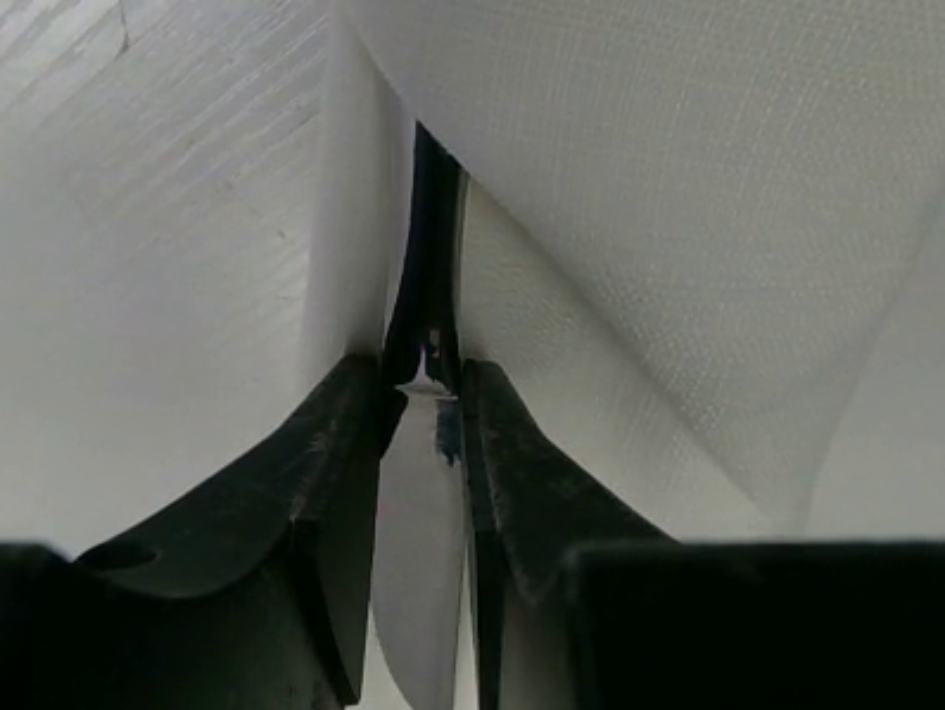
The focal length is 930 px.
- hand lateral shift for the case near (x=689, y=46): 4 cm right
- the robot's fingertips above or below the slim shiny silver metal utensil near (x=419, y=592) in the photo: above
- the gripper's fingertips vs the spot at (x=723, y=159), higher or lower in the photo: lower
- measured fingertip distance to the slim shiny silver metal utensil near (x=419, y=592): 6 cm
